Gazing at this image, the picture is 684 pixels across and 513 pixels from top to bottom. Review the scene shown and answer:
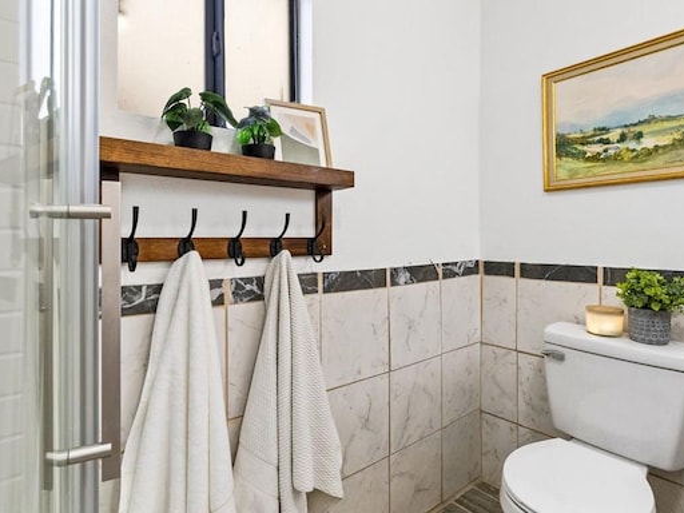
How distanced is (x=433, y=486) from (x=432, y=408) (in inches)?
11.7

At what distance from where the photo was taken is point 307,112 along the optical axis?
1.21m

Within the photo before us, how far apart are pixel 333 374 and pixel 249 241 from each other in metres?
0.49

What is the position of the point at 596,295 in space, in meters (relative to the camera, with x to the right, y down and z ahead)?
(0.87, 0.14, 1.47)

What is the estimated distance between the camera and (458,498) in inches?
65.8

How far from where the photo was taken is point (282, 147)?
1166mm

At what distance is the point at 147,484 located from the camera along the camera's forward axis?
87 centimetres

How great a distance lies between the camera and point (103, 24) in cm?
91

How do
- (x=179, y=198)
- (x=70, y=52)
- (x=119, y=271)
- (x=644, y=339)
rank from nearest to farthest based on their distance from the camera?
(x=70, y=52) < (x=119, y=271) < (x=179, y=198) < (x=644, y=339)

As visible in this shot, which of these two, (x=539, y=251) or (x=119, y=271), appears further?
(x=539, y=251)

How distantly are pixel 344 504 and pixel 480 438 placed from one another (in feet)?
2.45

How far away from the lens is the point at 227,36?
1.23m

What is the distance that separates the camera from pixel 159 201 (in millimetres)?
977

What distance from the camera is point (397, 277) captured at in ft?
4.84

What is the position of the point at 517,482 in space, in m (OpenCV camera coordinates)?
(0.46, 0.59, 1.12)

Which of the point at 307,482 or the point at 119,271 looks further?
the point at 307,482

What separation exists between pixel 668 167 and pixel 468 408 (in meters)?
1.11

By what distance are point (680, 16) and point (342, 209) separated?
118 cm

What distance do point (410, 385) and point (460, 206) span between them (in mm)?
733

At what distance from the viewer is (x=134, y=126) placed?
3.17 feet

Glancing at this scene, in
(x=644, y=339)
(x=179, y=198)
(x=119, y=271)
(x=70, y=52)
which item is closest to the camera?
(x=70, y=52)

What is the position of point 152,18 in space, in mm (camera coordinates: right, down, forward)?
(-492, -620, 1104)

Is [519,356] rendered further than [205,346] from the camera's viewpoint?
Yes
